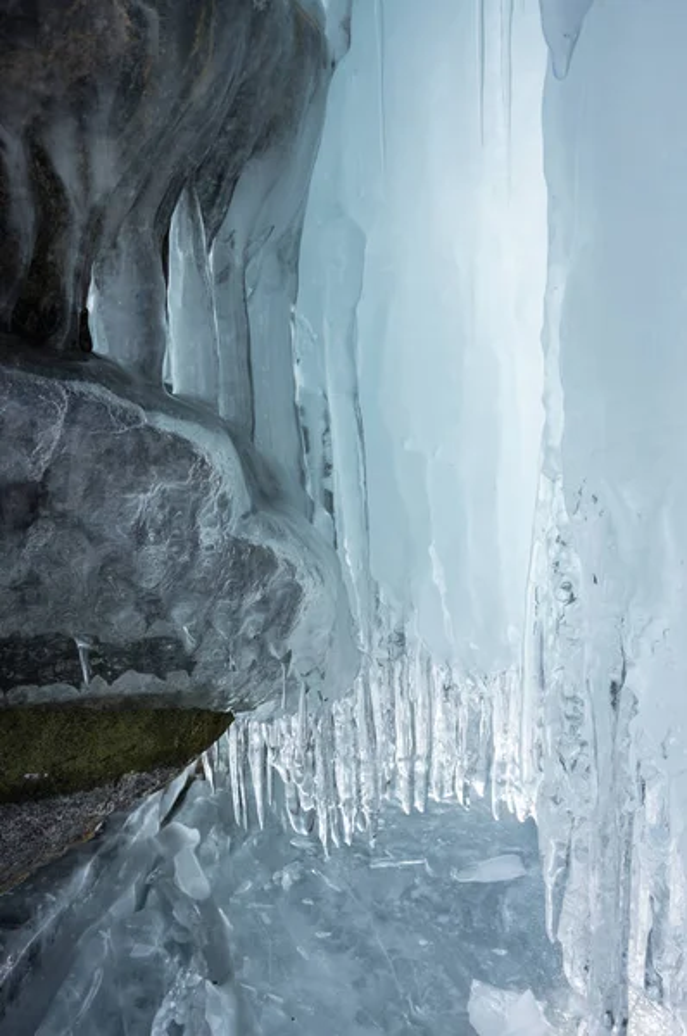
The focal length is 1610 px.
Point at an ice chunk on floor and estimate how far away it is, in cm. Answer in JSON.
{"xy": [506, 1012], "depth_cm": 493.6}
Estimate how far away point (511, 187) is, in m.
4.46
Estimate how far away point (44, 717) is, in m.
4.05
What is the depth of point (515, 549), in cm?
481.8
